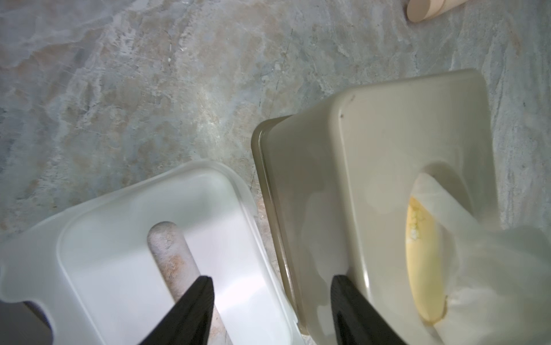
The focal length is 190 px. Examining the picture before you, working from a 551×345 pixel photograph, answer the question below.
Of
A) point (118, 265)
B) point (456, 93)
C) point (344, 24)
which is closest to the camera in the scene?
point (456, 93)

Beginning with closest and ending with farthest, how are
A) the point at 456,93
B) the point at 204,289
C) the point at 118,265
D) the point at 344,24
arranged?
the point at 204,289 < the point at 456,93 < the point at 118,265 < the point at 344,24

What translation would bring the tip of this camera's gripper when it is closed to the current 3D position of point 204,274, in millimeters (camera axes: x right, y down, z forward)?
(-52, 21, 56)

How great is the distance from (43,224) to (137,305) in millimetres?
78

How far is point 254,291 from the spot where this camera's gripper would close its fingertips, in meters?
0.080

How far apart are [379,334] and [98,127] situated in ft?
0.599

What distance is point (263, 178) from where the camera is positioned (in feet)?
0.547

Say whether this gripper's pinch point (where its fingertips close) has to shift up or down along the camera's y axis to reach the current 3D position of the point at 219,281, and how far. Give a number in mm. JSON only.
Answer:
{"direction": "down", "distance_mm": 28}

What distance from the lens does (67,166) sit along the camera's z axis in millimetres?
125

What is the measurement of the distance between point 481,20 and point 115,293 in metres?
0.493

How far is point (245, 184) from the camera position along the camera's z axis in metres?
0.162

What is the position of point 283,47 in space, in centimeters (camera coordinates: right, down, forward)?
(1.0, -10.7, 17.1)

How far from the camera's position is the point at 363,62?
0.654 ft

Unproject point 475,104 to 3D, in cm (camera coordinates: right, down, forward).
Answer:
(12.8, -4.2, 12.0)

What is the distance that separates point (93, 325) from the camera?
0.131 m

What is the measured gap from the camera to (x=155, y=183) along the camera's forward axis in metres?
0.141

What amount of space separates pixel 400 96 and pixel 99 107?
183mm

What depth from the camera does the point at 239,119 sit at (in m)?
0.160

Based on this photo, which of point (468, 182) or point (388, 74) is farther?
point (388, 74)

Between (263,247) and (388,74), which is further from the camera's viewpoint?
(388,74)

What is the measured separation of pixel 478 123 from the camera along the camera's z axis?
122mm

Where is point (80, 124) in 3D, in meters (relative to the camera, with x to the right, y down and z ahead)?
(-0.126, -0.032, 0.127)

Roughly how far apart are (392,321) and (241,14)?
0.219 m

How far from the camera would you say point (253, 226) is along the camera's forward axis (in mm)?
164

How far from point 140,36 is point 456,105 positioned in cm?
20.9

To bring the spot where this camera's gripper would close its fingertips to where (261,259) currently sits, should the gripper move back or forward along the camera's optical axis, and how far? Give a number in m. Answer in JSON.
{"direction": "forward", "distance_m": 0.071}

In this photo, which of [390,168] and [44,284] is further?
[44,284]
